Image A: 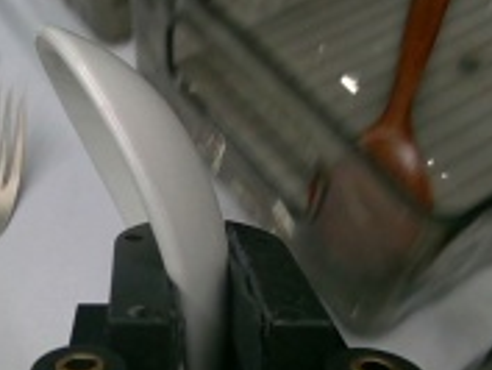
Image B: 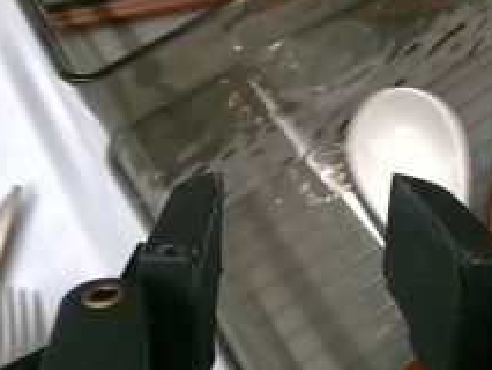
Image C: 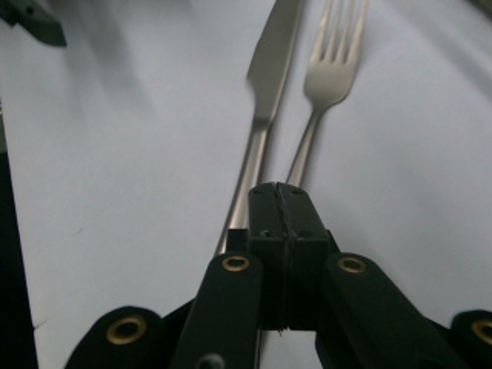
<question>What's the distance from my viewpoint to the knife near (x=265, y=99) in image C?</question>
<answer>~168 millimeters</answer>
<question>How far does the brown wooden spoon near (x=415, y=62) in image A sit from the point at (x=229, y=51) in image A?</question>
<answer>~121 millimeters</answer>
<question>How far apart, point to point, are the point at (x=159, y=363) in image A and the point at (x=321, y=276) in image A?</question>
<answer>~137 millimeters</answer>
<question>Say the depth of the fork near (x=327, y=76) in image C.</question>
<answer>~170 millimeters</answer>
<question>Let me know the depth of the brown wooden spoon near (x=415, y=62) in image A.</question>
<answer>~281 millimeters</answer>
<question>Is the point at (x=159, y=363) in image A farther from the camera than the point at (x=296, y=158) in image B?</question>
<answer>no</answer>
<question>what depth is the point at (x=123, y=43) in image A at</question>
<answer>~286 millimeters</answer>
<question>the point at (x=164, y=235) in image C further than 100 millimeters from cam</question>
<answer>yes</answer>
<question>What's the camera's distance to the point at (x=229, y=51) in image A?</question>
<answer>~188 millimeters</answer>
